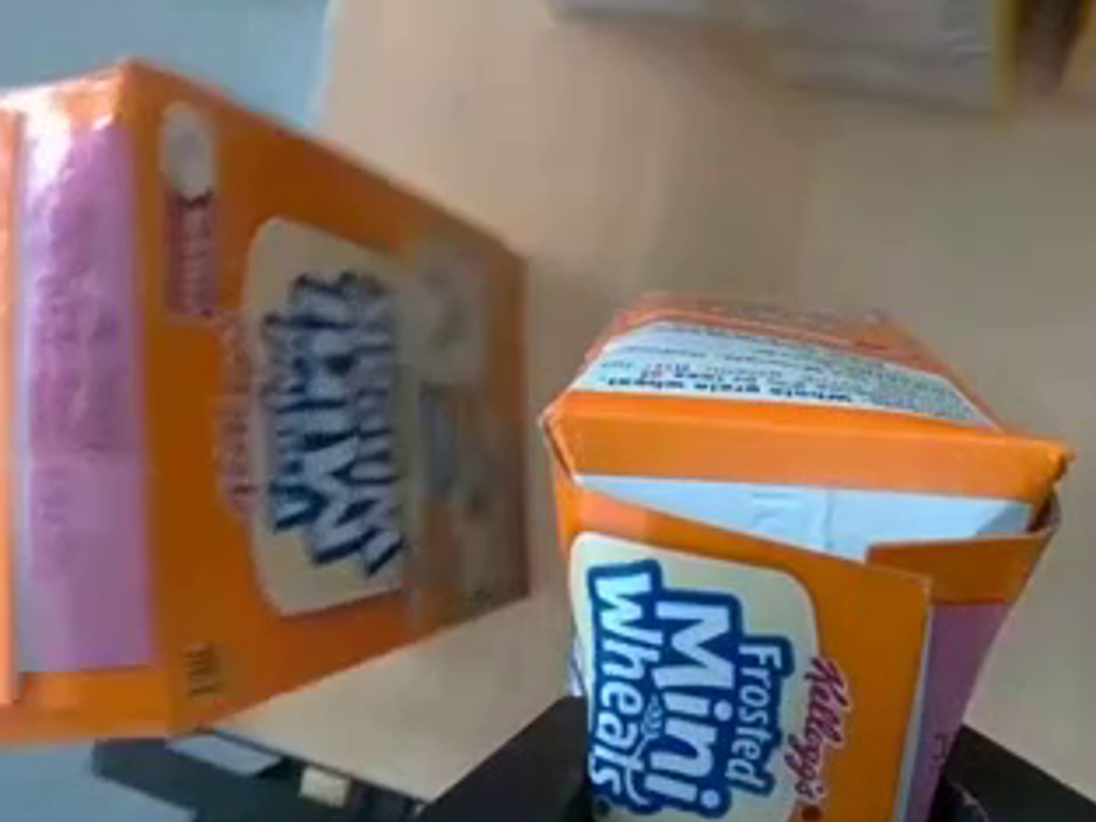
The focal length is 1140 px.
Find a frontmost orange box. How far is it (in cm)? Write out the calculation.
Location: (169, 330)
Opposite edges: (151, 69), (202, 721)
Apparent size = √((202 − 151)² + (721 − 69)²) = 654 px
Actual size ≈ 7.0 cm
Distance from the camera = focal length × actual size ÷ apparent size = 1140 × 7.0 ÷ 654 = 12.2 cm
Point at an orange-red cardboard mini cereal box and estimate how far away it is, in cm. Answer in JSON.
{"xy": [800, 491], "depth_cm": 7.9}
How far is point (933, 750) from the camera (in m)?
0.082
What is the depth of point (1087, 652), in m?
0.209
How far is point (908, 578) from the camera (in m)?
0.078
